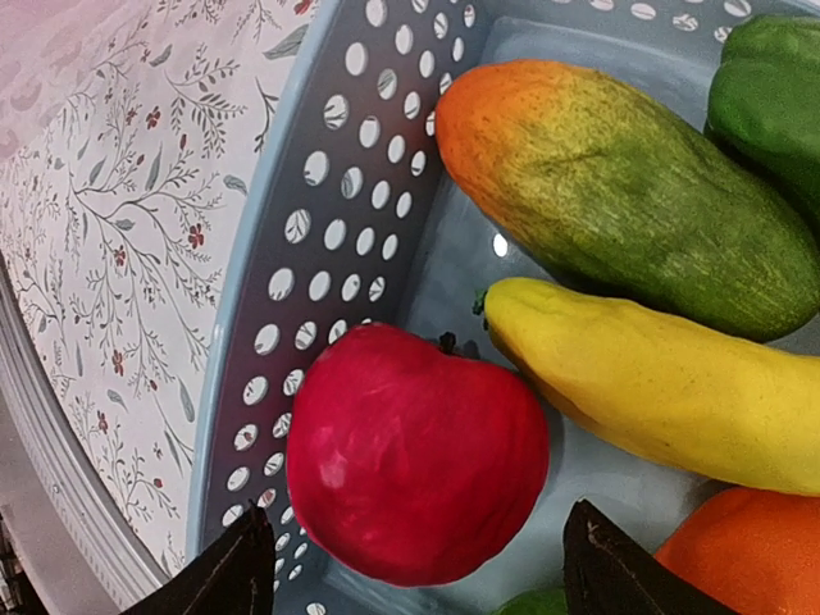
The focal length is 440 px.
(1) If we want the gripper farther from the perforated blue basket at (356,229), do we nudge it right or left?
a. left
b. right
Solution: b
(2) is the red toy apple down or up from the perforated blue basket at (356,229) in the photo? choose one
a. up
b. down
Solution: b
